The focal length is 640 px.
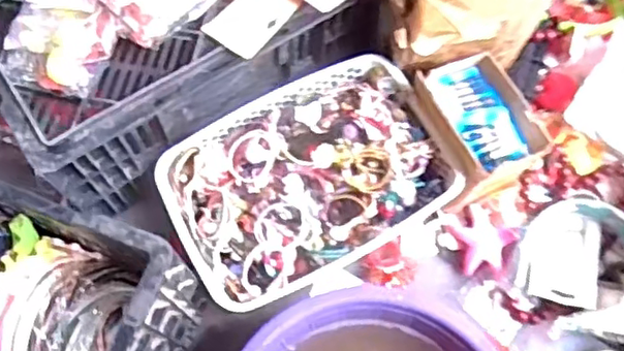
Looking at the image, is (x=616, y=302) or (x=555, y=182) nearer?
(x=616, y=302)

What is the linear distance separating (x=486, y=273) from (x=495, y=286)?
0.062 ft

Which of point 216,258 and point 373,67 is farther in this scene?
point 373,67

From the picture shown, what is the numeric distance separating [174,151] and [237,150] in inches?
2.63

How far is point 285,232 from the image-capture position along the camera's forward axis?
648 millimetres

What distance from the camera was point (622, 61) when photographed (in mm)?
759

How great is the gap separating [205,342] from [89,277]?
169 mm

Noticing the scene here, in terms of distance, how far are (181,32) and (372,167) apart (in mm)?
241

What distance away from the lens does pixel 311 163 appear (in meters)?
0.675

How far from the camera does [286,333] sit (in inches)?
25.32

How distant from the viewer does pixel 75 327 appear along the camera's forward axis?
1.860ft

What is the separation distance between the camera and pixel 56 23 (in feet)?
1.976

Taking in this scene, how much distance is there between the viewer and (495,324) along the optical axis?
2.388ft

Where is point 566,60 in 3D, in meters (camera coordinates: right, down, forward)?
(0.323, -0.146, 0.810)

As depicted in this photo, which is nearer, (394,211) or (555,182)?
(394,211)

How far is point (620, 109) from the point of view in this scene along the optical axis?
30.03 inches

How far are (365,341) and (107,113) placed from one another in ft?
1.142

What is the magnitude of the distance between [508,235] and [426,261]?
0.098m

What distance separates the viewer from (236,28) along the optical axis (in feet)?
2.080

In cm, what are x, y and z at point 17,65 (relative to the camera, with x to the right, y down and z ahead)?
(-28.1, -10.5, 61.3)

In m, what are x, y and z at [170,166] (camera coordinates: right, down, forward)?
(-0.149, -0.009, 0.679)
